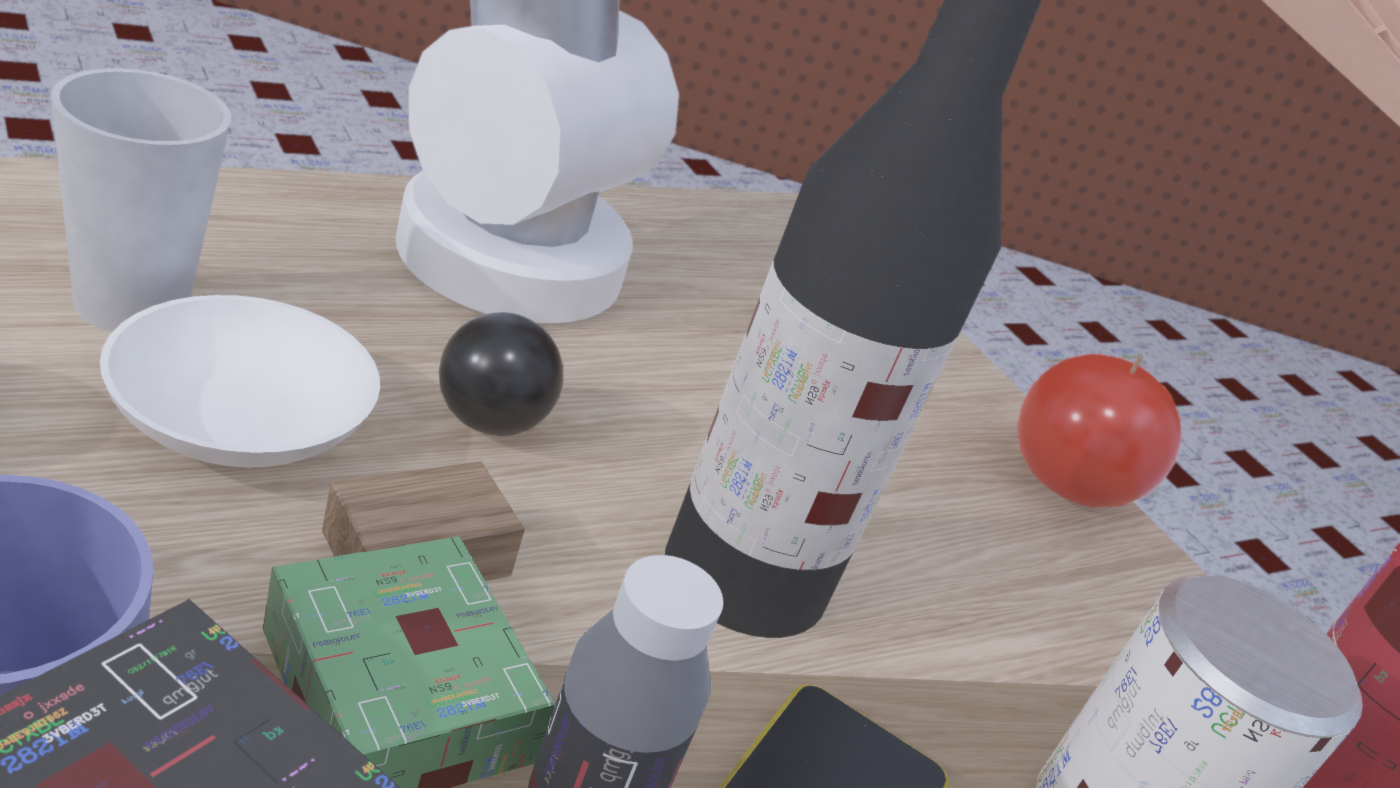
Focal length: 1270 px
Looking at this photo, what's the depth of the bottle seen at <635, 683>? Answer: 36.9 centimeters
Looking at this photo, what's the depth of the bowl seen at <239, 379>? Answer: 56.4 centimeters
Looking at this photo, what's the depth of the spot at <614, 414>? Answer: 63.4 centimeters
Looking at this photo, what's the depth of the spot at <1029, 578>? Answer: 62.5 centimeters
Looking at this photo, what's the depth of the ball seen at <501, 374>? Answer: 55.5 centimeters
